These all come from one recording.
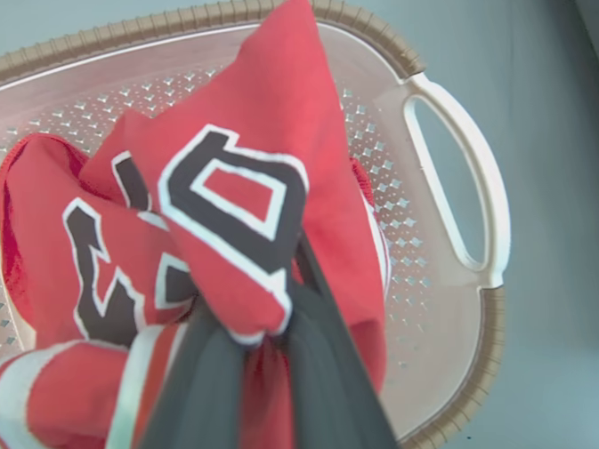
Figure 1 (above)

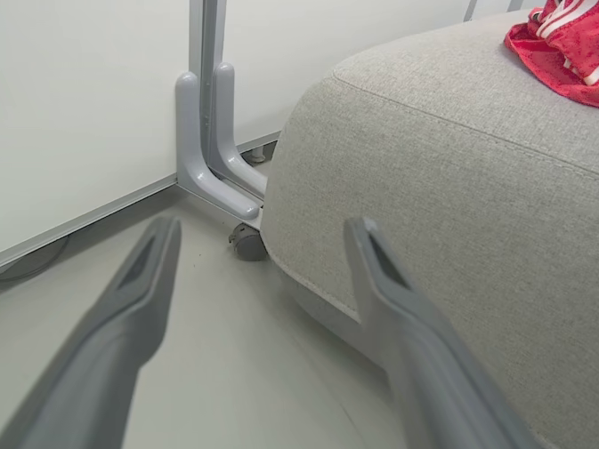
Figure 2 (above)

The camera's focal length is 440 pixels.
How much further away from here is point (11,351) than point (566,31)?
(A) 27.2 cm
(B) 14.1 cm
B
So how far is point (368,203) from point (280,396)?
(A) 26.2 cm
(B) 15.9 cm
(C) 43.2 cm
A
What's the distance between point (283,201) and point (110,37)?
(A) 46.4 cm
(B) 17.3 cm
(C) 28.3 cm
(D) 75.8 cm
C
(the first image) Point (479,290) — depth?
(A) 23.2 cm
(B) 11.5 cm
A
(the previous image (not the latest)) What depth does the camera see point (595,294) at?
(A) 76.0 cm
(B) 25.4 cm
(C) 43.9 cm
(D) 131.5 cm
C
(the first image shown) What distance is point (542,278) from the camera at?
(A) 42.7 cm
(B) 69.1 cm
A
